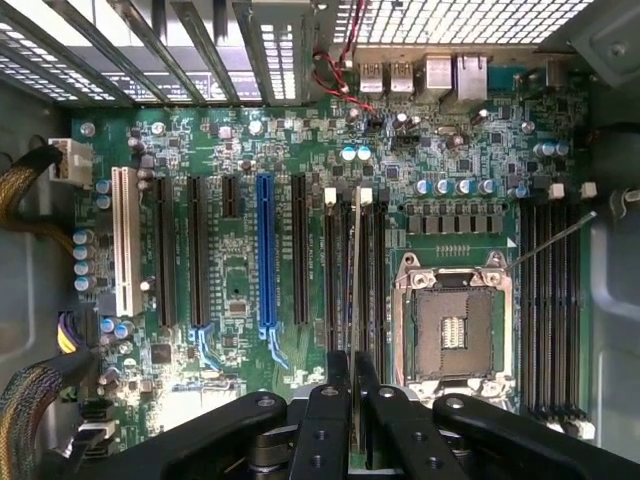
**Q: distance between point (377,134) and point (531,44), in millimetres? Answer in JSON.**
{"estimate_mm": 93}

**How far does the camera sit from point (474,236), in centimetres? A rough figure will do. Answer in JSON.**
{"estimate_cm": 25}

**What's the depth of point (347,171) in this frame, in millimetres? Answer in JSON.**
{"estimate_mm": 243}

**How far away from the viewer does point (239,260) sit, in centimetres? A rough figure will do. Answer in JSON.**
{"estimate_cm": 24}

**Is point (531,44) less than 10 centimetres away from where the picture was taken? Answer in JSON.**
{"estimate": false}

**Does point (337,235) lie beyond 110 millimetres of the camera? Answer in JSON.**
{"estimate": true}

